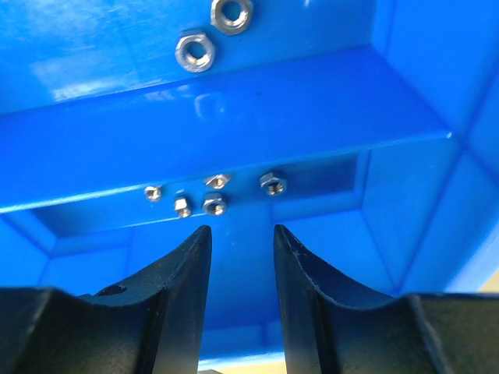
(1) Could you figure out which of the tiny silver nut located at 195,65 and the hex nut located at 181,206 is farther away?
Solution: The hex nut.
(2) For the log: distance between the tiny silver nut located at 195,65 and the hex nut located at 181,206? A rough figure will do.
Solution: 8cm.
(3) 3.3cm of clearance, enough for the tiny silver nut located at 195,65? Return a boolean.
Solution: True
